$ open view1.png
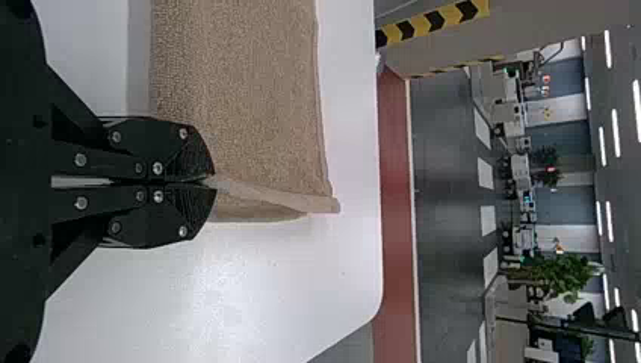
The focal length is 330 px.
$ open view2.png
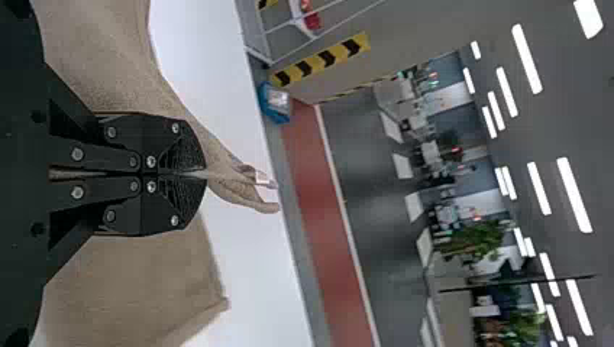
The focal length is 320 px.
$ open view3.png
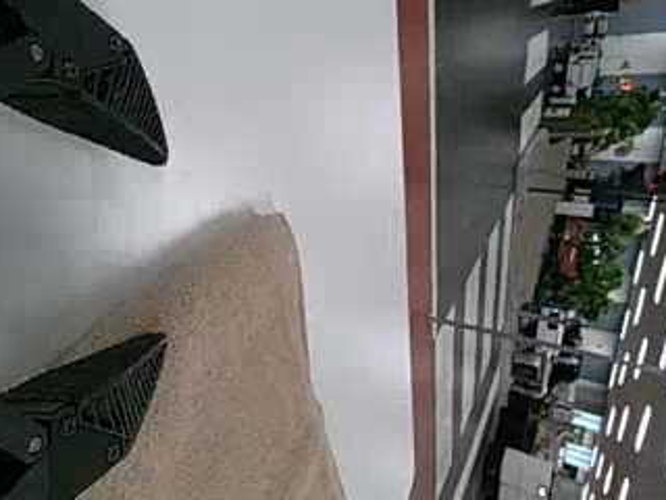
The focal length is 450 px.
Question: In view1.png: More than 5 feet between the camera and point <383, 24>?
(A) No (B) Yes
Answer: B

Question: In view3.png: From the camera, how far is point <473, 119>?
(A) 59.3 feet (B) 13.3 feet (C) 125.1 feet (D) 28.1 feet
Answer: B

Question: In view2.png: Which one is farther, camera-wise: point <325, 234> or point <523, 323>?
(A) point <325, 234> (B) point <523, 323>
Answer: B

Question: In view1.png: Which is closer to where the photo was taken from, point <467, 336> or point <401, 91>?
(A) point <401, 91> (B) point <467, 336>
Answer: A

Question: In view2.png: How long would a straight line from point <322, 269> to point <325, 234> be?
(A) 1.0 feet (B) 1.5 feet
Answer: A

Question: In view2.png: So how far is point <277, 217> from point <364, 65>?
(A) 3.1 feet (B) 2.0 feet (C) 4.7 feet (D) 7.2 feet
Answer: D

